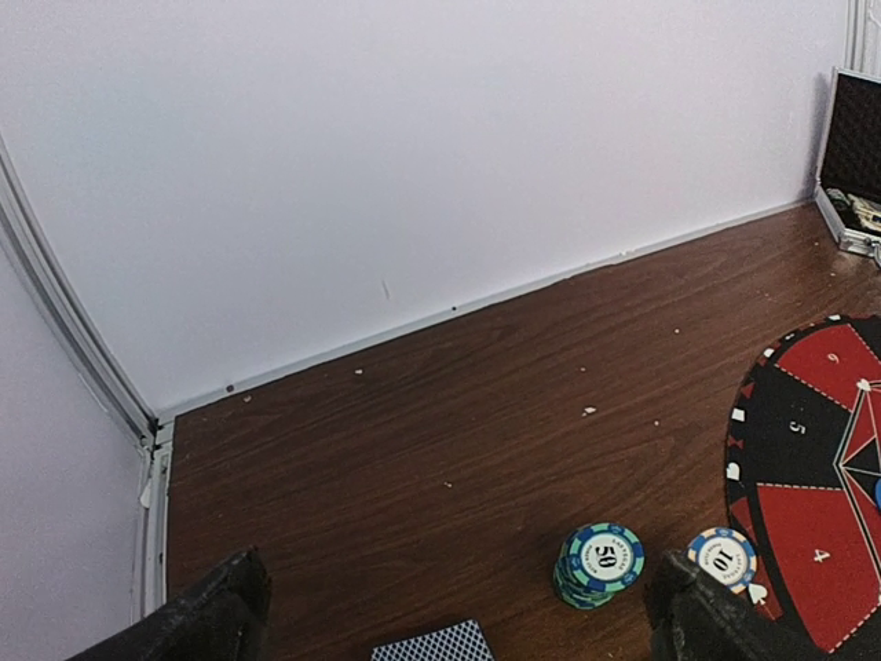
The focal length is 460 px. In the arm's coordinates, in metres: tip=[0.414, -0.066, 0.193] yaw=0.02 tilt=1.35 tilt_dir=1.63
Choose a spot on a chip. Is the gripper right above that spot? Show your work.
Chip: pixel (720, 551)
Going straight down, the gripper lands: below the picture
Error right in the picture ≈ 0.120 m
Error up in the picture ≈ 0.054 m
Picture right, in the arm's axes = (cos(yaw), sin(yaw)) = (cos(0.02), sin(0.02)) = (1.000, 0.020)
Picture up, in the arm's axes = (-sin(yaw), cos(yaw)) = (-0.020, 1.000)
Move = error right · picture right + error up · picture up = 0.120 · (1.000, 0.020) + 0.054 · (-0.020, 1.000) = (0.119, 0.056) m
New position = tip + move = (0.414, -0.066) + (0.119, 0.056) = (0.533, -0.010) m
Length of the move = √(0.119² + 0.056²) = 0.132 m
Lined up (within 0.02 m)? 0.132 ≥ 0.02, so no
